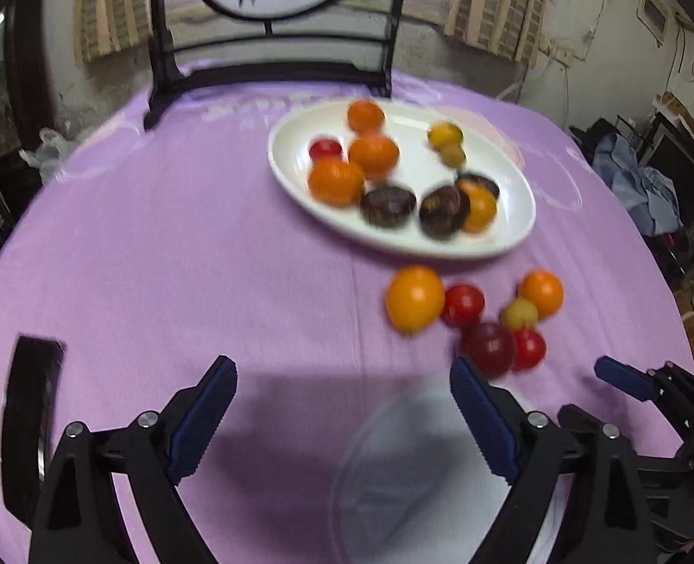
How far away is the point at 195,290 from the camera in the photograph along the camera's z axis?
0.575 ft

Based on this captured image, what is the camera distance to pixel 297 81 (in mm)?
352

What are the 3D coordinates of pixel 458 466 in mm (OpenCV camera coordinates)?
(63, 104, 133)

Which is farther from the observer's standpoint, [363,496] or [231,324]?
[231,324]

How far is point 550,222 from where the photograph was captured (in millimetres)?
262

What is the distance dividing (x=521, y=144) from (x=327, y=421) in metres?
0.451

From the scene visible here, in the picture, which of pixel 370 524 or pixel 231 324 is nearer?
pixel 370 524

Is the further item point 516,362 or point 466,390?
point 516,362

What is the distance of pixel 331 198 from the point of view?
0.677ft

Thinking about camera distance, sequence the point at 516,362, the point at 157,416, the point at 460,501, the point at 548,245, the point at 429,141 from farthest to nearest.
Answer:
the point at 429,141
the point at 548,245
the point at 516,362
the point at 460,501
the point at 157,416

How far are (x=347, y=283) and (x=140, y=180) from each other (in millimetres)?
239

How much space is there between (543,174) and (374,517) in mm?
422

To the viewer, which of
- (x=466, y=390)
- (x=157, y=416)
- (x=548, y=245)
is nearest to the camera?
(x=157, y=416)

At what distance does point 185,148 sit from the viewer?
267 millimetres

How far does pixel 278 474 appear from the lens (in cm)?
12.3

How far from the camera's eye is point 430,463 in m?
0.133

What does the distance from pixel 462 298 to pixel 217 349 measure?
0.492 feet

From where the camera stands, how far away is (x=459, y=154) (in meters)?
0.268

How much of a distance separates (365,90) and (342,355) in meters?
0.400

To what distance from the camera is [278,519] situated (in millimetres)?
109

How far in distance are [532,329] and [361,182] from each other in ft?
0.525

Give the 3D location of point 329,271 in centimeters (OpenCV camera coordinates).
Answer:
(-1.2, -0.7, 19.6)

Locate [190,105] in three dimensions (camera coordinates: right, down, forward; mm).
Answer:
(-243, -277, 347)
